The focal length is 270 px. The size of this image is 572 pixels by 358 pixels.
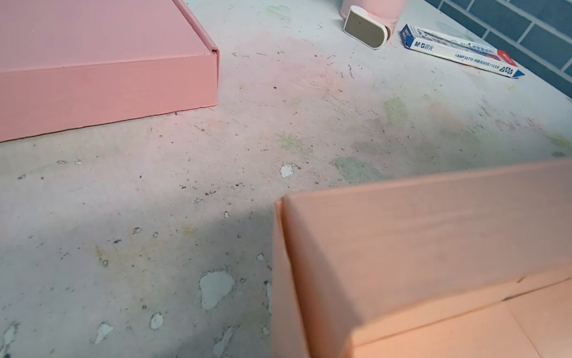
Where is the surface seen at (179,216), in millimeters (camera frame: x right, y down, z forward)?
(-68, 24, 176)

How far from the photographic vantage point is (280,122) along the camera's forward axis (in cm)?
25.7

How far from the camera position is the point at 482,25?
0.614 meters

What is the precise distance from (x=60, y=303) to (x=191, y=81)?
0.533 feet

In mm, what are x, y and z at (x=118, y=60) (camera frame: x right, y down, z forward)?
(-110, -71, 194)

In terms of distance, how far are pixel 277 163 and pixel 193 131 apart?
0.071 metres

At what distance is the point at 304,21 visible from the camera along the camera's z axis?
41.3 centimetres

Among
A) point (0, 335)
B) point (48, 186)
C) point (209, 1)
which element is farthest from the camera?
point (209, 1)

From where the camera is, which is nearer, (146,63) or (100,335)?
(100,335)

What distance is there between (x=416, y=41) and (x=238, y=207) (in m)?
0.387

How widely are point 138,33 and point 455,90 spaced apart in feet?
1.232

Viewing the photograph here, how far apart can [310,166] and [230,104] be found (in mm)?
93

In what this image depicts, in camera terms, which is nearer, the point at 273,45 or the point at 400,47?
the point at 273,45

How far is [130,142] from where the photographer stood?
207 mm

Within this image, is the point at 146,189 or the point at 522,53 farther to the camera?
the point at 522,53

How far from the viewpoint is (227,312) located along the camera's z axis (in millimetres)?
144

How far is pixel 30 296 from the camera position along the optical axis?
0.132m

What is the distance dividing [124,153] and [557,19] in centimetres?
72.1

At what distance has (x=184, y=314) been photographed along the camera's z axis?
0.457ft

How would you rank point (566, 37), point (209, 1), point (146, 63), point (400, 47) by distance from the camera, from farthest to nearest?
point (566, 37), point (400, 47), point (209, 1), point (146, 63)

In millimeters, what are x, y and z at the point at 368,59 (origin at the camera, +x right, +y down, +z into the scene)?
(110, -145, 381)

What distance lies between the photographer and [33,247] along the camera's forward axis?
0.484ft

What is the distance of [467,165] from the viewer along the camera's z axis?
0.911ft
